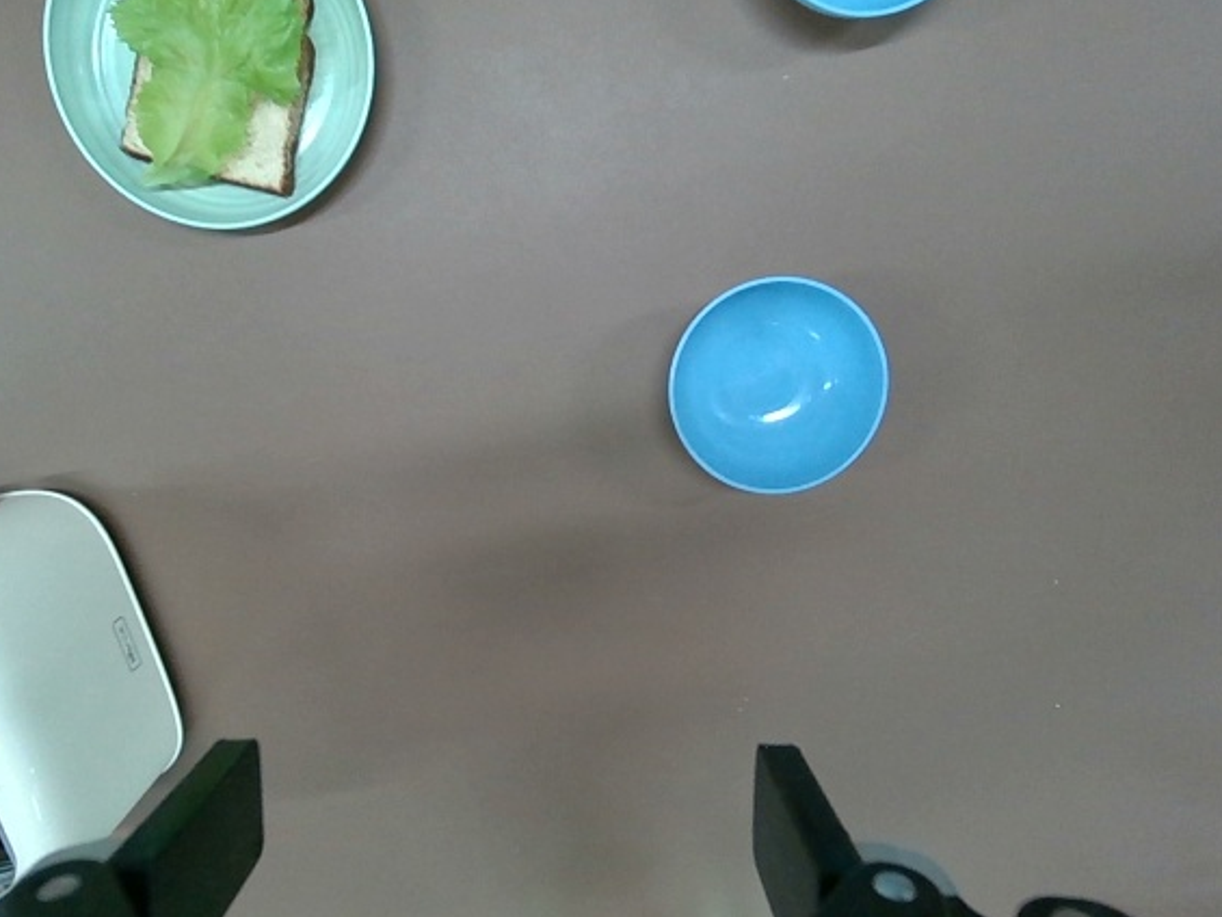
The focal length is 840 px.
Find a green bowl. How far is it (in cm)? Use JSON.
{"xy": [89, 63], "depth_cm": 51.3}
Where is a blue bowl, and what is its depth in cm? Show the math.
Location: (781, 370)
Opposite edges: (669, 384), (887, 384)
Apparent span = 887 - 669 = 218 px
Real span: about 13.4 cm
Distance = focal length * real span / apparent span = 840 * 13.4 / 218 = 51.6 cm
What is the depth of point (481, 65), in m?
0.519
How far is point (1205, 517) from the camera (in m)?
0.577
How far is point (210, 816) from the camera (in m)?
0.129
